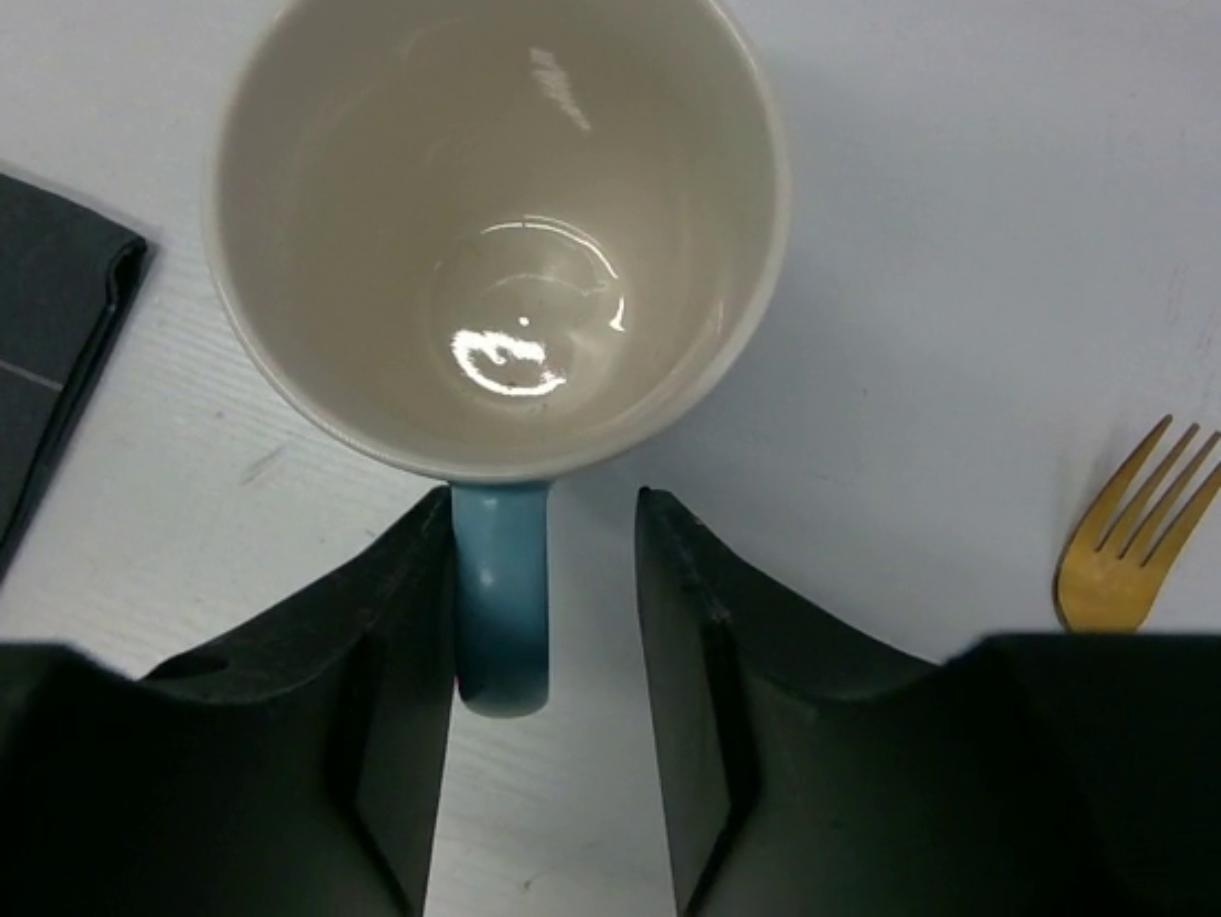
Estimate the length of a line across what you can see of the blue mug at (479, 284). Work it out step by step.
True size ≈ 7.5 cm
Endpoints: (220, 139), (695, 405)
Size in the image = √((695 − 220)² + (405 − 139)²) = 544 px
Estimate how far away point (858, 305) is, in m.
0.217
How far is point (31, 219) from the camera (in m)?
0.218
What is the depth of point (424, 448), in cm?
11.9
